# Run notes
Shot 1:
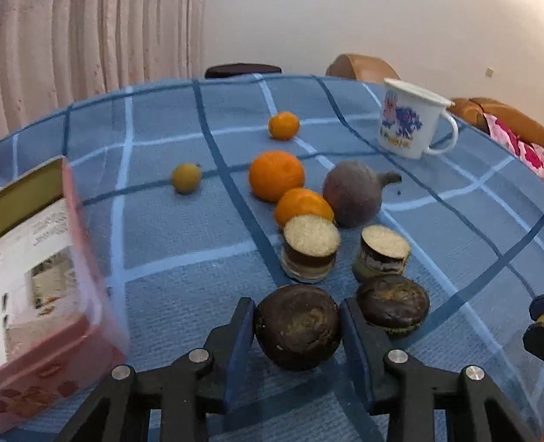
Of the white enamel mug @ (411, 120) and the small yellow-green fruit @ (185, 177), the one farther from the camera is the white enamel mug.
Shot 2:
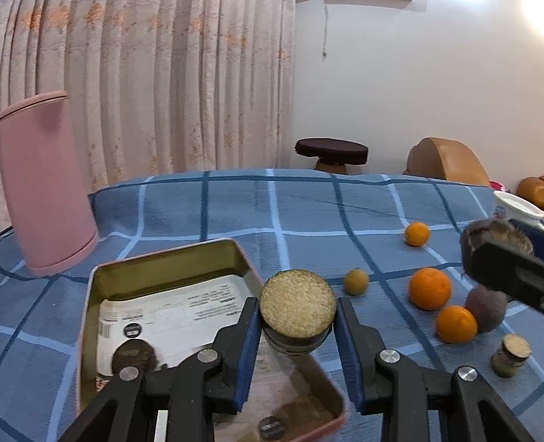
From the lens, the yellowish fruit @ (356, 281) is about 25.1 centimetres away.
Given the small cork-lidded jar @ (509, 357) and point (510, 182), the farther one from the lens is point (510, 182).
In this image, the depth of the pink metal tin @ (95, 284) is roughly 20.5 centimetres.
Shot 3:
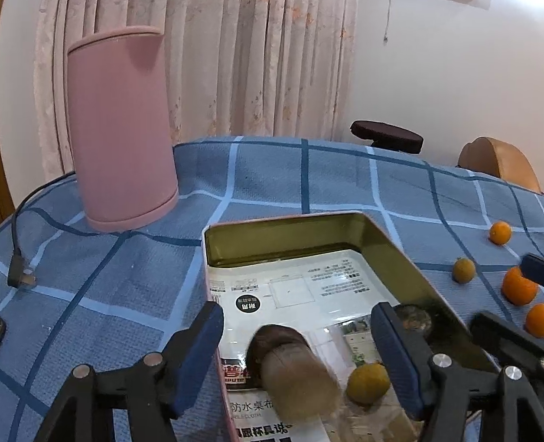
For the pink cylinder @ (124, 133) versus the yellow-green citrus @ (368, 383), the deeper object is the pink cylinder.
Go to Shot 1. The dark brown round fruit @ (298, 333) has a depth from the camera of 9.9 centimetres.
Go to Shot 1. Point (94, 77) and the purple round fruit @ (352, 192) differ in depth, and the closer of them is the purple round fruit @ (352, 192).
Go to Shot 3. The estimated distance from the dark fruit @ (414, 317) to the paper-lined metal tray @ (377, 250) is 8.2 centimetres.
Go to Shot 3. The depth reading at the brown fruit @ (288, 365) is 11.6 centimetres.
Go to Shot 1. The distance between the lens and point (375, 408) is 5.9 centimetres.
